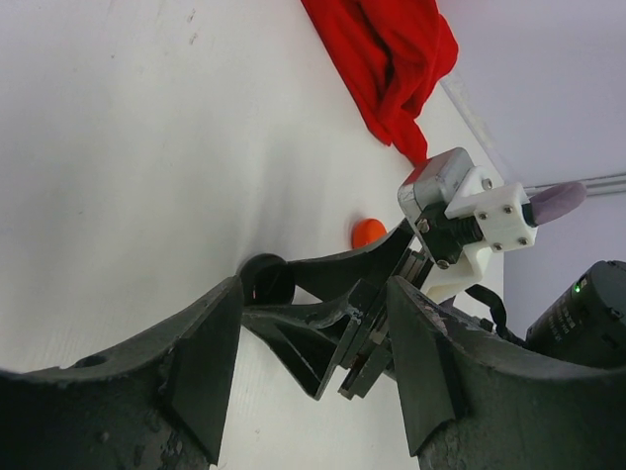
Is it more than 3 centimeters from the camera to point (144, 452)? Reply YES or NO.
YES

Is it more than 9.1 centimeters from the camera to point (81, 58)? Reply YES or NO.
YES

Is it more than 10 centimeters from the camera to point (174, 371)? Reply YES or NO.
NO

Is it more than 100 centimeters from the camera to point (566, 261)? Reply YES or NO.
NO

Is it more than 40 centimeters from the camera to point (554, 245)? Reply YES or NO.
YES

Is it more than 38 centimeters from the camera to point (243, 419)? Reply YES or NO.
NO

